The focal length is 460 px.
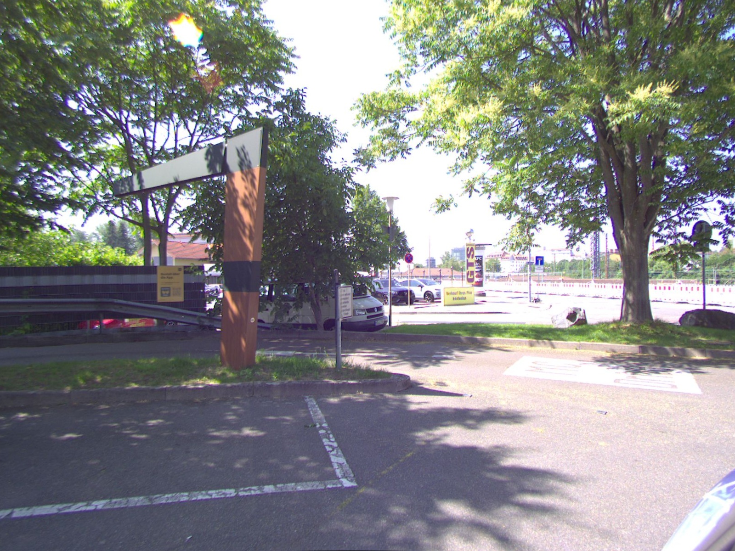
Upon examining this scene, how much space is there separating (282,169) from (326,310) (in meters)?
5.01

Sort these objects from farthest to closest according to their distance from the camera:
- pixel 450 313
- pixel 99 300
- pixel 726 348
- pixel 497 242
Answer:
pixel 450 313 > pixel 497 242 > pixel 99 300 > pixel 726 348

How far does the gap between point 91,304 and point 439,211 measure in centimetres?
1041

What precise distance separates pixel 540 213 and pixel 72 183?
1470 centimetres

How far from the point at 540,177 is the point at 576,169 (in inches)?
38.0

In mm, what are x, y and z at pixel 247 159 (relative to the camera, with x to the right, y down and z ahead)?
(-1620, -1510, 6076)

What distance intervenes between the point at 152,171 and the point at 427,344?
603 cm

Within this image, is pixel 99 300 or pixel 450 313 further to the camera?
pixel 450 313

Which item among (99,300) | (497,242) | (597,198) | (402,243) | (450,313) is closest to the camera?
(99,300)

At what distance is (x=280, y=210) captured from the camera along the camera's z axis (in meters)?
11.4

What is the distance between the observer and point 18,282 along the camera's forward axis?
31.0 feet

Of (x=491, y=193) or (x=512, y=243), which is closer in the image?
(x=512, y=243)

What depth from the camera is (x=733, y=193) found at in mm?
9724

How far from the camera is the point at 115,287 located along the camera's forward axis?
1049cm

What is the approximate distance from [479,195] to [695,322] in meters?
6.64

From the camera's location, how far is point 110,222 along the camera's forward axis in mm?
11032

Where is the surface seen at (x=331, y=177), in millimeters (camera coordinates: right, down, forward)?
(-903, -2357, 11311)

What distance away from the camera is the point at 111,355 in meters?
7.92

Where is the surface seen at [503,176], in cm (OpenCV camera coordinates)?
(373, -261, 1260)

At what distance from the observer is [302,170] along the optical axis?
9.52 m

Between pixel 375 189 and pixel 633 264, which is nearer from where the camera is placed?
pixel 633 264

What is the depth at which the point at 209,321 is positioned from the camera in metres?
21.8

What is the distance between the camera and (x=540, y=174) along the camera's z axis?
11709 millimetres
